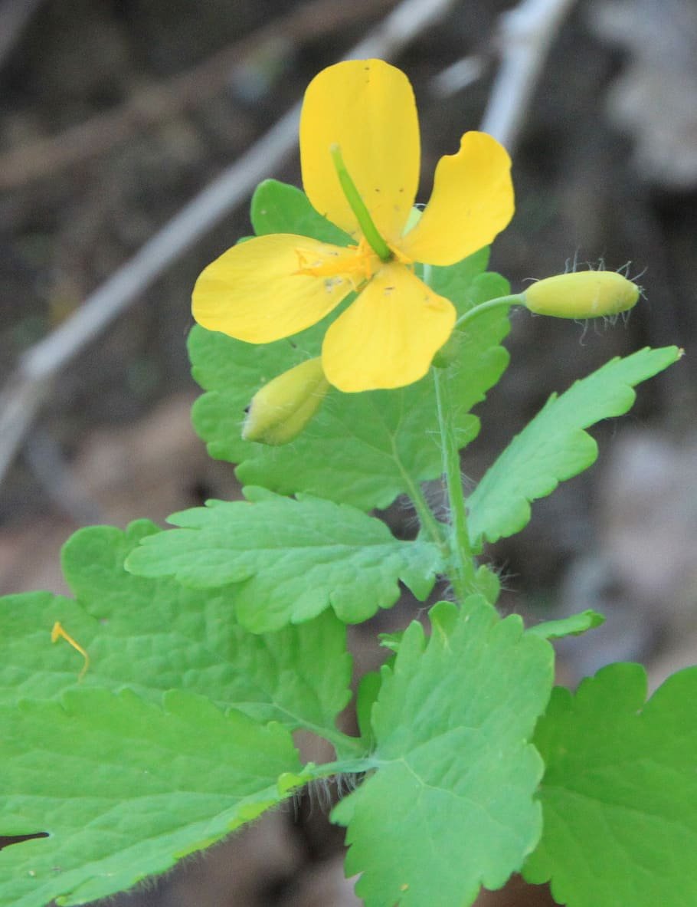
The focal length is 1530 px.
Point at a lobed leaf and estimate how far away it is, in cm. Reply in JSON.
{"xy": [289, 560], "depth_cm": 10.3}
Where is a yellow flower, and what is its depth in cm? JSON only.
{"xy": [384, 253], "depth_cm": 10.4}
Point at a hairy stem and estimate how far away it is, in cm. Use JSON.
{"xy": [455, 494], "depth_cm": 10.2}
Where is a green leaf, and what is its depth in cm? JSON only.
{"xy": [349, 424], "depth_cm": 11.5}
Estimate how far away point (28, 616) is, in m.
0.11
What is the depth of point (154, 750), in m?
0.10
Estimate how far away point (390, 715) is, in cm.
9.9
